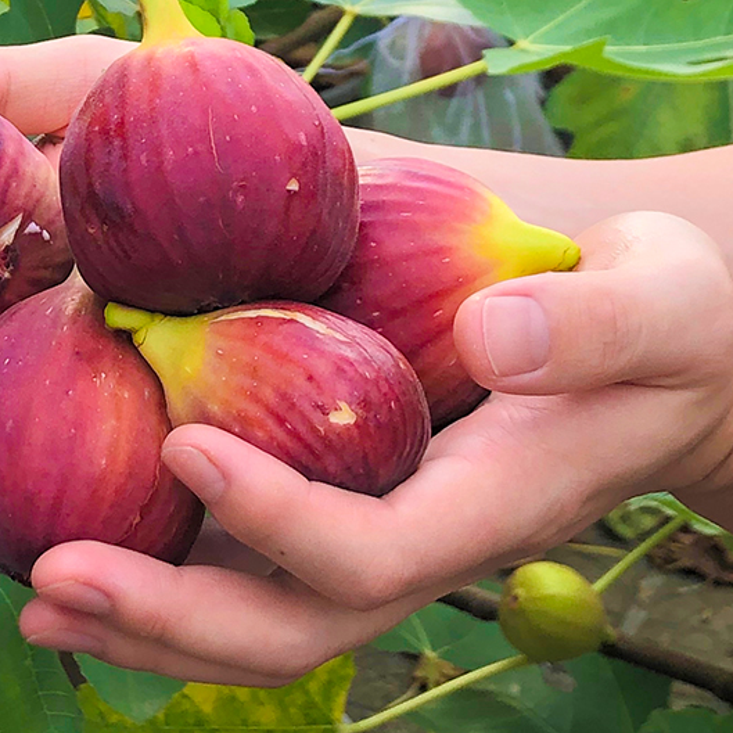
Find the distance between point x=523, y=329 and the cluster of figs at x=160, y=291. Somewhere around 68mm.
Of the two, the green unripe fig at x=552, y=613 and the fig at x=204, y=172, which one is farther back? The green unripe fig is deeper.
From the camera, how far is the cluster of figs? It's 328mm away.
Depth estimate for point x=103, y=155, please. 323mm.
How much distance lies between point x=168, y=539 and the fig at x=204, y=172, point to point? It's about 69mm.
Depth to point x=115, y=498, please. Depth: 319mm.
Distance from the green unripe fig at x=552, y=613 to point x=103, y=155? It's about 207mm.
